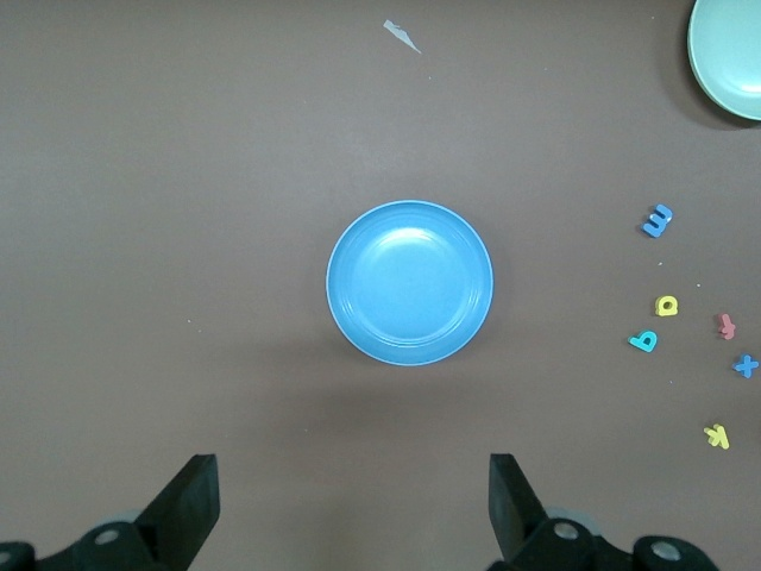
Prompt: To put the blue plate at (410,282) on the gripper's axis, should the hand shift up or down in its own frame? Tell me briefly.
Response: Go up.

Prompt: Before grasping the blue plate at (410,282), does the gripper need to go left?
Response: No.

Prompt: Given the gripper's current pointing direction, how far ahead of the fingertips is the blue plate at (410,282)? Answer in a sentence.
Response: The remaining forward travel before the fingers are even with the blue plate at (410,282) is 40.6 cm.

